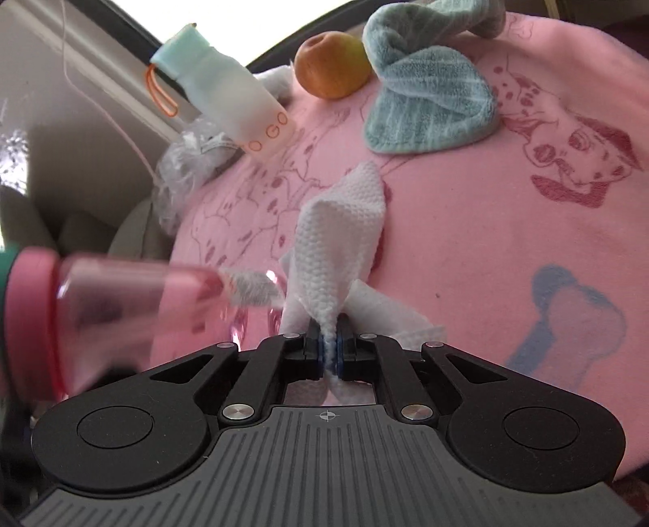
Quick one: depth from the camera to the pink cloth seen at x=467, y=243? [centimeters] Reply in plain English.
Roughly 14.7 cm from the viewpoint.
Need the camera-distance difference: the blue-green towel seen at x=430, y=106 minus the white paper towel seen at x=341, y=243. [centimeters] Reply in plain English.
Roughly 6.4 cm farther from the camera.
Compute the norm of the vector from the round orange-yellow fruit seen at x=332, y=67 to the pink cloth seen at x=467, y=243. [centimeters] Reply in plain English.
That's roughly 21.4 cm.
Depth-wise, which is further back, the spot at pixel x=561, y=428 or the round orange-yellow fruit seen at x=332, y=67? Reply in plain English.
The round orange-yellow fruit seen at x=332, y=67 sits farther back.
